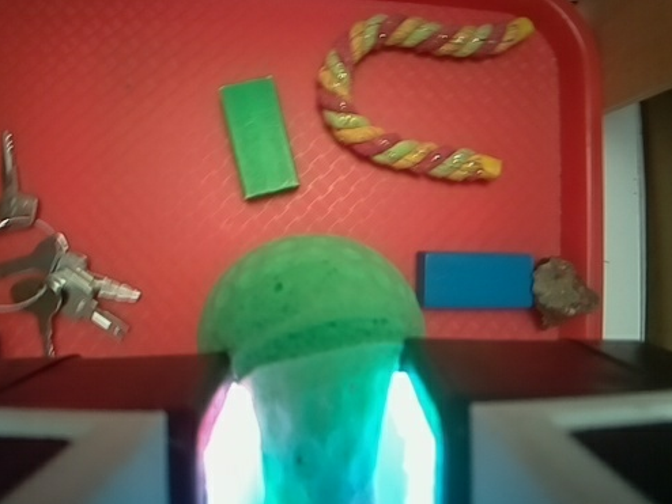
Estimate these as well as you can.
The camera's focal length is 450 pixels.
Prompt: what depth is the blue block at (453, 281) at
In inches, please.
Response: ~9.5 inches

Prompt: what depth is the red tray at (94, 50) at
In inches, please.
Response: ~9.9 inches

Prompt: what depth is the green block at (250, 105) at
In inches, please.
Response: ~9.7 inches

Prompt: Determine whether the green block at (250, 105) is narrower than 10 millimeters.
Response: no

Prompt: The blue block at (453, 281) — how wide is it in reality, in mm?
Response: ~30 millimeters

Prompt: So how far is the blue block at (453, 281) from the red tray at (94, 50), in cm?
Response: ~24.1 centimeters

